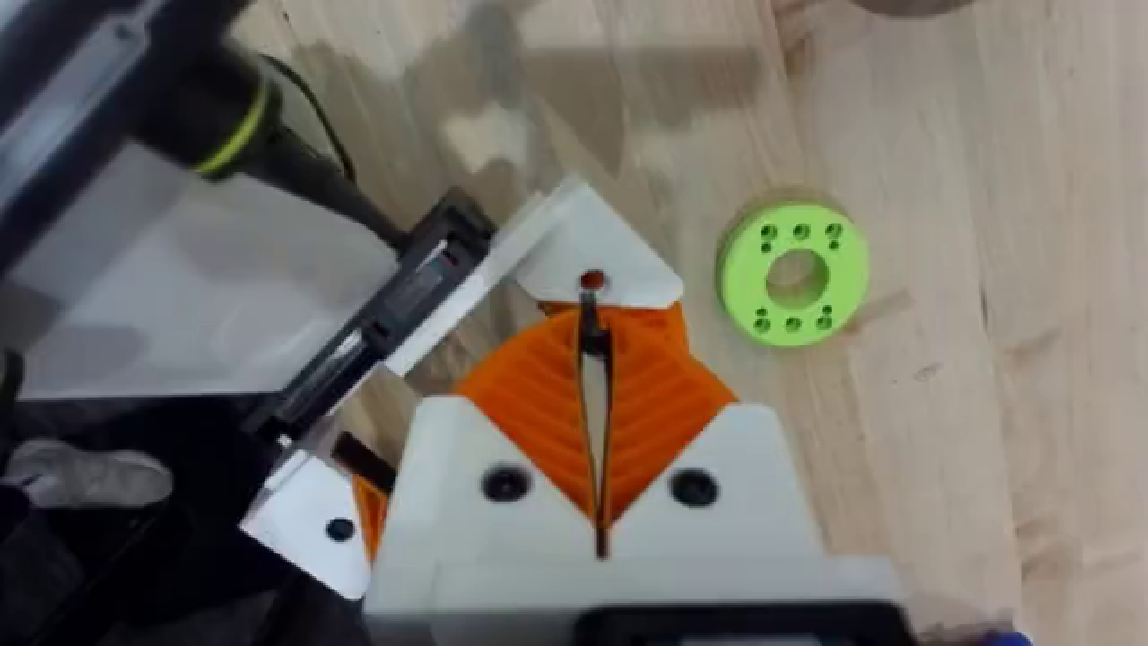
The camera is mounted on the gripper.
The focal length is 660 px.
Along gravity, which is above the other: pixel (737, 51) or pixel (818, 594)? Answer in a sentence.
Of pixel (737, 51) and pixel (818, 594), pixel (818, 594) is higher.
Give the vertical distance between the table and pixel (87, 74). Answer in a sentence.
Measured up from the table, pixel (87, 74) is at 29.3cm.
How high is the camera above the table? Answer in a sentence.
The lens's height over the table is 37.9cm.
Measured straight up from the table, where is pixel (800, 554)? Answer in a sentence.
Measured up from the table, pixel (800, 554) is at 30.6cm.
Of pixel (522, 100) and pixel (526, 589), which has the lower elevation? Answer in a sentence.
Of pixel (522, 100) and pixel (526, 589), pixel (522, 100) is lower.
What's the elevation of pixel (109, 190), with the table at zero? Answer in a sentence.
Pixel (109, 190) is 27.2cm above the table.
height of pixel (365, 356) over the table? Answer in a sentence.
Pixel (365, 356) is 18.7cm above the table.
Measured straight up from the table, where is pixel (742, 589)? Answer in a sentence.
Pixel (742, 589) is 31.3cm above the table.
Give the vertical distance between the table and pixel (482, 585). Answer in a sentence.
Relative to the table, the height of pixel (482, 585) is 31.0cm.
